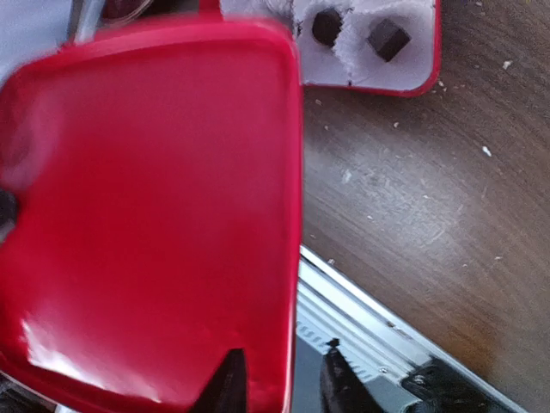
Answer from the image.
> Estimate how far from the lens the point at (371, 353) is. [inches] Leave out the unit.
12.1
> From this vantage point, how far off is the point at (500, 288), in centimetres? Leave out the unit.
20.6
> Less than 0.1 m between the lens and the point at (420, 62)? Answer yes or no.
No.
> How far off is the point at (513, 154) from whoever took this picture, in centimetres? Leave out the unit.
17.0
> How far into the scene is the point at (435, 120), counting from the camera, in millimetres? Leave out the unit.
196
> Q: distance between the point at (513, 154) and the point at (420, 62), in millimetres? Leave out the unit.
100
